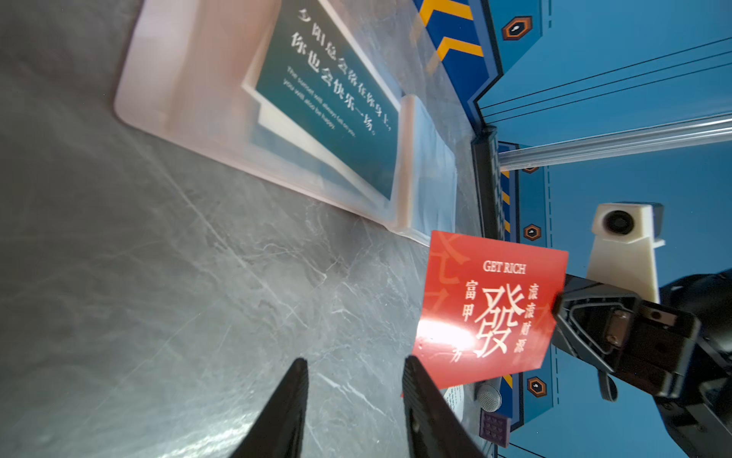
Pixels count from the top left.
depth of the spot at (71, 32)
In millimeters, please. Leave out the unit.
94

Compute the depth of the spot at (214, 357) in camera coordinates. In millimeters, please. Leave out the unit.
132

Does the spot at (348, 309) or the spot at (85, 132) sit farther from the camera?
spot at (348, 309)

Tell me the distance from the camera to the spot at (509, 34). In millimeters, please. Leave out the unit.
440

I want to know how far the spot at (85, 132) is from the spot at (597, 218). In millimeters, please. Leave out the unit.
366

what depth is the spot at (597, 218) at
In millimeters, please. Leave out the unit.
246

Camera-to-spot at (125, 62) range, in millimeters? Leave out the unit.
106

